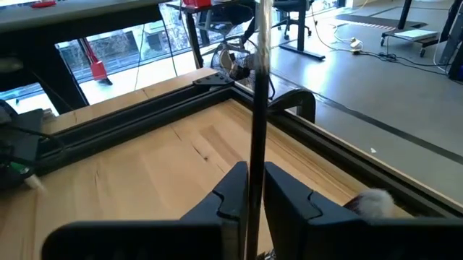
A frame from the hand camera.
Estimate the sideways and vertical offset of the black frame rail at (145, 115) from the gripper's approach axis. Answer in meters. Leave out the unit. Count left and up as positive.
(0.164, -0.059)

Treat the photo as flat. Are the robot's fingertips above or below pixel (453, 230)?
above

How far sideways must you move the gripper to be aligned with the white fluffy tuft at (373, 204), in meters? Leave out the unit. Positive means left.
-0.046

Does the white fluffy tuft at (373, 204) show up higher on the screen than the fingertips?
no

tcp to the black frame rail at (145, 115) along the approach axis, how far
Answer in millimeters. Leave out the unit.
282

